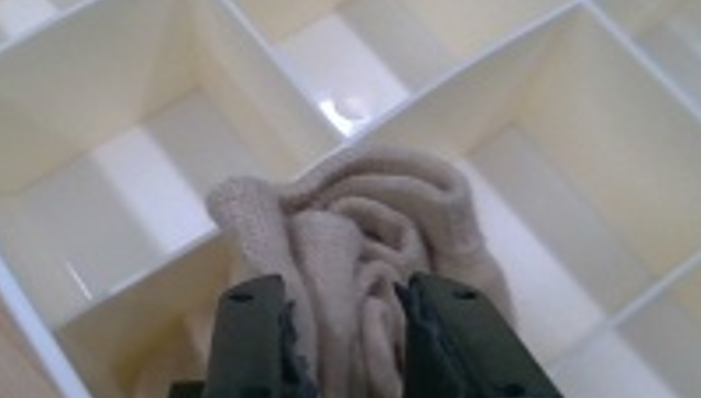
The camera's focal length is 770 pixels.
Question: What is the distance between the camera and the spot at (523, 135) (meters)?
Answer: Measured from the camera, the spot at (523, 135) is 0.213 m away.

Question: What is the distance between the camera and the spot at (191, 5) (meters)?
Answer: Measured from the camera, the spot at (191, 5) is 0.181 m away.

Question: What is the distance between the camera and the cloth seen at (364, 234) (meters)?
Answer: Measured from the camera, the cloth seen at (364, 234) is 0.116 m away.

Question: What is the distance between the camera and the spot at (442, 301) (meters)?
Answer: Measured from the camera, the spot at (442, 301) is 0.091 m away.

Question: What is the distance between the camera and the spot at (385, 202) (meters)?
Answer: Measured from the camera, the spot at (385, 202) is 0.118 m away.

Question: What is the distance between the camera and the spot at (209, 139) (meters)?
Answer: Measured from the camera, the spot at (209, 139) is 0.203 m away.

